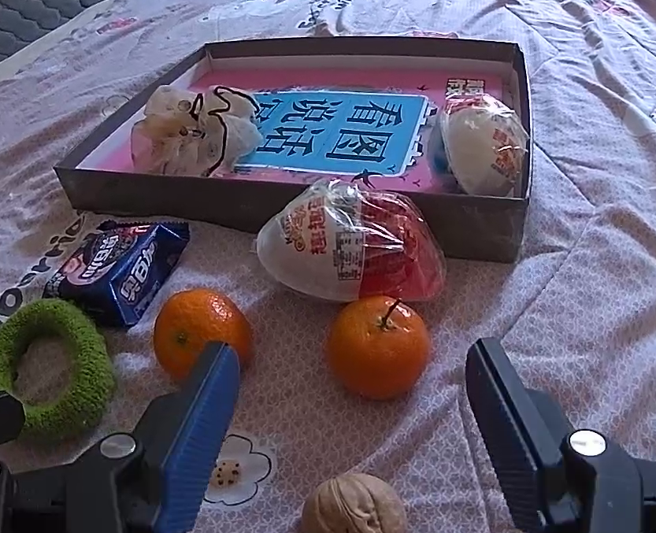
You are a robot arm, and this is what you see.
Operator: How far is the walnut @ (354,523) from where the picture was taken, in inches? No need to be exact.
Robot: 5 in
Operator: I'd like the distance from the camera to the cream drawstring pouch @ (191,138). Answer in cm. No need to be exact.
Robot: 29 cm
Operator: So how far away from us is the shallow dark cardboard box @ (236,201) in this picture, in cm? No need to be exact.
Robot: 25 cm
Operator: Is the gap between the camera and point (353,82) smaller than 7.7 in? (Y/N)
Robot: N
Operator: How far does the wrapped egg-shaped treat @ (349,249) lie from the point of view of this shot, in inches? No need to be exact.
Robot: 7 in
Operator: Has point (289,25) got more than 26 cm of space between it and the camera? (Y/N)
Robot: Y
